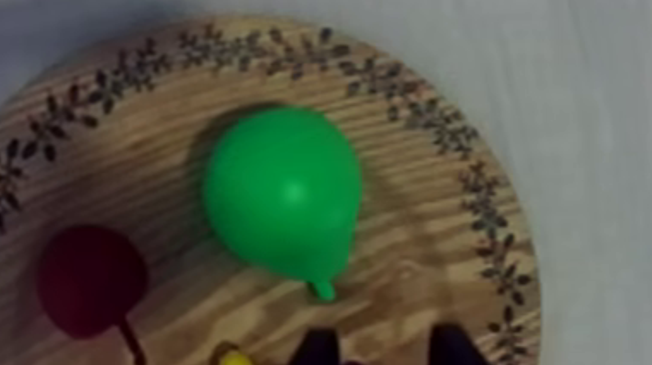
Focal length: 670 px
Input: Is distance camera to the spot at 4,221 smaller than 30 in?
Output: Yes
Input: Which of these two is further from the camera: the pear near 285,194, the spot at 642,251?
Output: spot at 642,251
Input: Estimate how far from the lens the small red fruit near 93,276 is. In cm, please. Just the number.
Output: 26.5
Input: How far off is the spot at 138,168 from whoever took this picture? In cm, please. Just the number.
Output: 30.8
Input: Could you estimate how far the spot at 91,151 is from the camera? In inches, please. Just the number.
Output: 11.8
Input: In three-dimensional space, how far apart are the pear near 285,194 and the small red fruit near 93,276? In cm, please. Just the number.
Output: 8.9
